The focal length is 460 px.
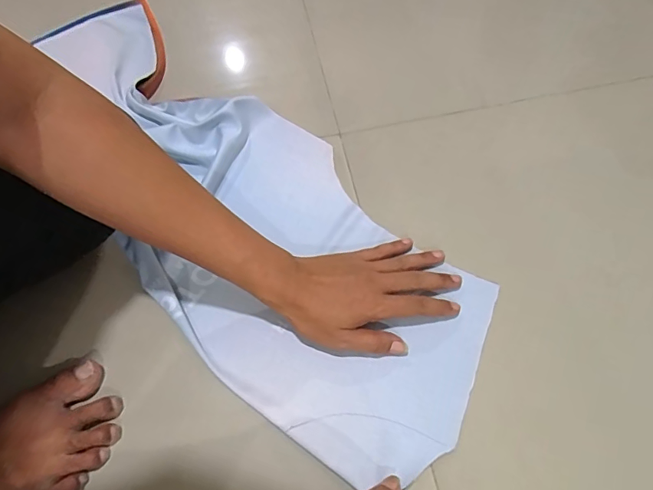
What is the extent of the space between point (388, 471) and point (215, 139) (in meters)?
0.413

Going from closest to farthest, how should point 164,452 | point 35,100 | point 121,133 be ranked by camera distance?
point 35,100, point 121,133, point 164,452

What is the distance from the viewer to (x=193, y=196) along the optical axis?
1.290 feet

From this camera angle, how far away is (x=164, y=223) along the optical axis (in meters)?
0.382

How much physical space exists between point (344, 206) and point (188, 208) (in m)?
0.211

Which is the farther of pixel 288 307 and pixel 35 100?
pixel 288 307

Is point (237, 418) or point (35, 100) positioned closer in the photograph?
point (35, 100)

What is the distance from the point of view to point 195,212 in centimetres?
39.0

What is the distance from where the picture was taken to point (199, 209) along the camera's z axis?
39.4 cm

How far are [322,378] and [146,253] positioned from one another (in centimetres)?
23.1

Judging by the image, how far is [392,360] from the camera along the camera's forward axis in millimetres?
471

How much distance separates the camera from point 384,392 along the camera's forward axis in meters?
0.458

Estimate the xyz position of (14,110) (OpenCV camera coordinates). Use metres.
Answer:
(-0.206, -0.089, 0.305)

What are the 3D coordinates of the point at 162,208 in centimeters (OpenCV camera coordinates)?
(-13.3, -3.0, 37.7)

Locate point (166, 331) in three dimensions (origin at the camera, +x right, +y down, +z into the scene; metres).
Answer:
(-0.167, 0.090, 0.485)

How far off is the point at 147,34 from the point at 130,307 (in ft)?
1.282

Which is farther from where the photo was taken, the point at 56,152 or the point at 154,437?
the point at 154,437

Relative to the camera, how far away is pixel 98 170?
0.348m

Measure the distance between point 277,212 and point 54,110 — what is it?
26.9 centimetres

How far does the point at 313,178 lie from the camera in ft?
1.863

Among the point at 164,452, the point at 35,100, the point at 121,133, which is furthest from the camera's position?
the point at 164,452

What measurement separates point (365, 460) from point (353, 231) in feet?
0.786

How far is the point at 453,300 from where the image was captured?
48.8cm
